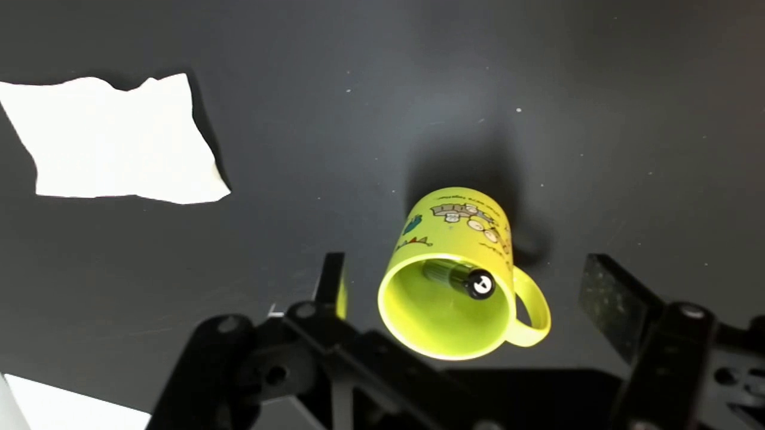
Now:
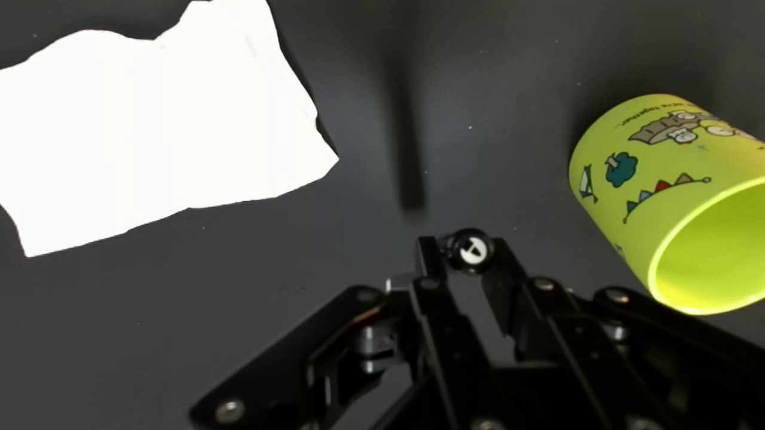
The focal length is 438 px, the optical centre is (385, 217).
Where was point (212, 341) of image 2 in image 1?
[137, 292]
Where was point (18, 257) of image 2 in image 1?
[31, 193]
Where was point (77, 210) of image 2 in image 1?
[69, 176]
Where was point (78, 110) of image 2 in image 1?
[80, 119]
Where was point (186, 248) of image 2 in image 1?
[129, 221]
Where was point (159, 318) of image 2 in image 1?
[106, 263]
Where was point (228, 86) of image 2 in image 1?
[163, 129]
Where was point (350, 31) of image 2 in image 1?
[239, 117]
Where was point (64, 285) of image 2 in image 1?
[53, 220]
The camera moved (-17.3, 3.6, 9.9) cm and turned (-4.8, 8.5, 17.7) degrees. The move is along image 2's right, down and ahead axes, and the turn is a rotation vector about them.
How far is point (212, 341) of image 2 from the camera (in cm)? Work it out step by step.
In image 1: (137, 292)
Lens distortion: small
Corrected for the turn = (137, 292) rotated by (4.8, -8.5, -17.7) degrees = (83, 348)
Shift in x = 83 - 212 = -129 px
Pixels from centre = 83 - 385 = -302 px
Depth = (focal length * move right - pixels from centre * move ahead) / shift = (438 * (-17.3) - (-302) * 9.9) / (-129) = (-7577.4 - (-2989.8)) / (-129) = -4587.6 / (-129) = 35.6 cm
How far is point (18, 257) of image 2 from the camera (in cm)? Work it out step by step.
In image 1: (31, 193)
Lens distortion: small
Corrected for the turn = (31, 193) rotated by (4.8, -8.5, -17.7) degrees = (-85, 286)
Shift in x = -85 - 18 = -103 px
Pixels from centre = -85 - 385 = -470 px
Depth = (focal length * move right - pixels from centre * move ahead) / shift = (438 * (-17.3) - (-470) * 9.9) / (-103) = (-7577.4 - (-4653)) / (-103) = -2924.4 / (-103) = 28.4 cm
